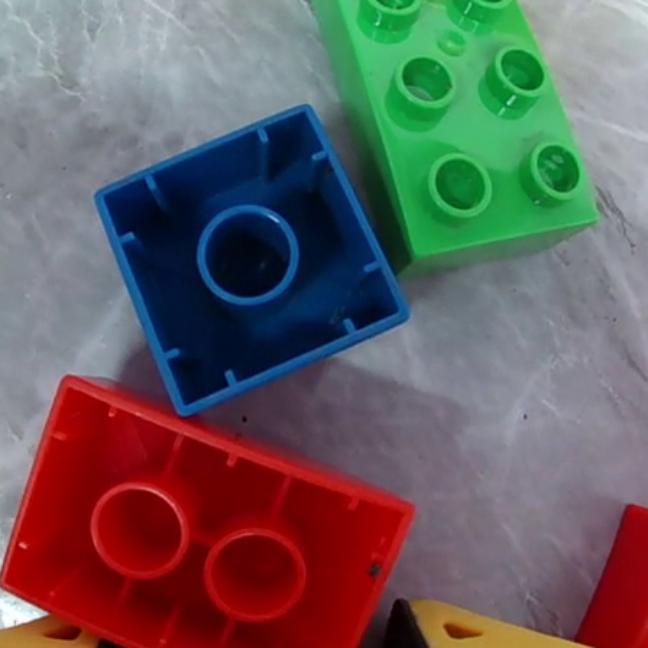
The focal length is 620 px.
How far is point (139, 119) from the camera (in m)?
0.103
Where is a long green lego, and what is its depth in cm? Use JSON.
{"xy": [452, 106], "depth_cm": 8.1}
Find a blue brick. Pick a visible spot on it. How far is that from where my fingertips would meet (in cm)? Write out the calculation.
Where the fingertips would meet: at (269, 628), depth ≈ 9.0 cm
Blue brick: at (250, 261), depth ≈ 8.5 cm
Ahead = object depth − fingertip depth = 8.5 − 9.0 = -0.5 cm
Right of the fingertips ≈ -0.3 cm
Down from the fingertips ≈ -5.8 cm
Distance = √(ahead² + right² + down²) = √((-0.5)² + (-0.3)² + (-5.8)²) = 5.8 cm
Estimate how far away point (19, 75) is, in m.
0.104
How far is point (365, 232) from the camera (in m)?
0.075
